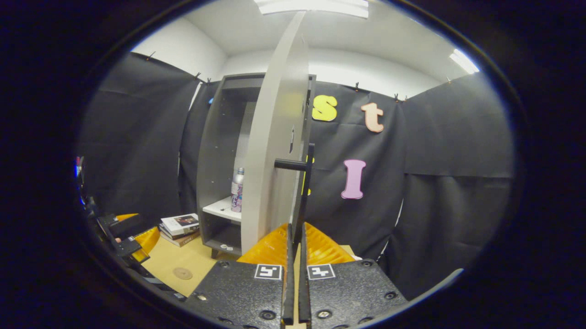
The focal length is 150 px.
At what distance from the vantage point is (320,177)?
638 mm
